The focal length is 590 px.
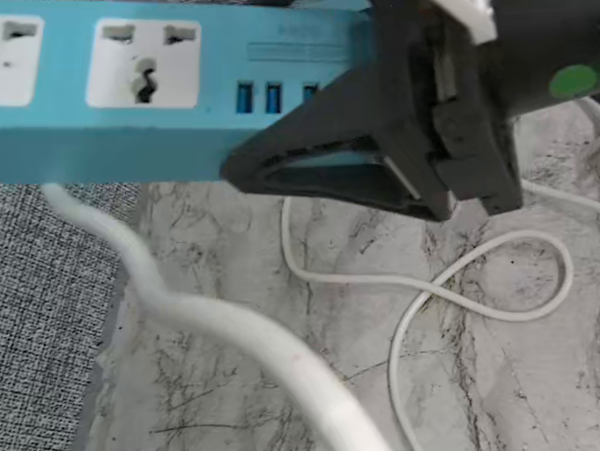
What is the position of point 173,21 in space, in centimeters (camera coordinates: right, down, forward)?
(-3.7, -6.0, 21.9)

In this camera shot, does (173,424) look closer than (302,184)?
No

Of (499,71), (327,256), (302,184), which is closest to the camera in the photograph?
(499,71)

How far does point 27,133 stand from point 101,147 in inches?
0.76

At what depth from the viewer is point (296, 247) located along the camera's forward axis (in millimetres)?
576

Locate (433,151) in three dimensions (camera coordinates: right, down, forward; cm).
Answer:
(4.0, -2.0, 17.2)

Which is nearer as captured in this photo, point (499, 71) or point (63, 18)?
point (499, 71)

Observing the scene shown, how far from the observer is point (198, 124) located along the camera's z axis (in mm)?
204

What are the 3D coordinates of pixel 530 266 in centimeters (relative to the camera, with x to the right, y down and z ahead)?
(18.5, 3.1, 44.5)

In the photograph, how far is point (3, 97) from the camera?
214 millimetres

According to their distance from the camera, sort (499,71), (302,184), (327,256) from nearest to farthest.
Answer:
(499,71) < (302,184) < (327,256)

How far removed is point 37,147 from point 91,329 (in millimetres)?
484

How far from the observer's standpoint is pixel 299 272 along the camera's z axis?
0.547m

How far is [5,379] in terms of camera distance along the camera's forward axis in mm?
613

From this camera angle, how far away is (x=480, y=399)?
16.67 inches

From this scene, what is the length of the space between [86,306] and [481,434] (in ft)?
1.428

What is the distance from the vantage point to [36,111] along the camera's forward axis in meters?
0.211

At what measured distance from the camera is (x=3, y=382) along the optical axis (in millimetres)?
613

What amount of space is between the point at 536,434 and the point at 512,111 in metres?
0.289

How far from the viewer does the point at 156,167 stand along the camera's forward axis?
0.732 feet

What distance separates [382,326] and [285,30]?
32.3 cm

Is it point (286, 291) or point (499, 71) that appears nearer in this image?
point (499, 71)

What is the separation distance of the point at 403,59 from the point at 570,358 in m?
0.319
